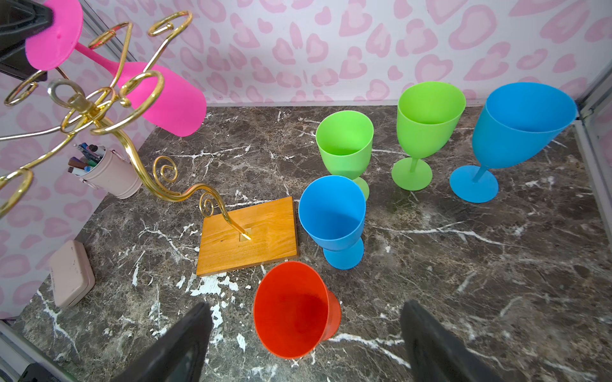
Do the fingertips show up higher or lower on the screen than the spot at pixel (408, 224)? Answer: lower
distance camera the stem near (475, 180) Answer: 15.3 inches
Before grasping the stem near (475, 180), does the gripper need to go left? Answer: no
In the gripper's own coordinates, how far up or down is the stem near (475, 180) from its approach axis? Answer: down by 2.8 inches
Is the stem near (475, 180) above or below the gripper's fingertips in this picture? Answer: above
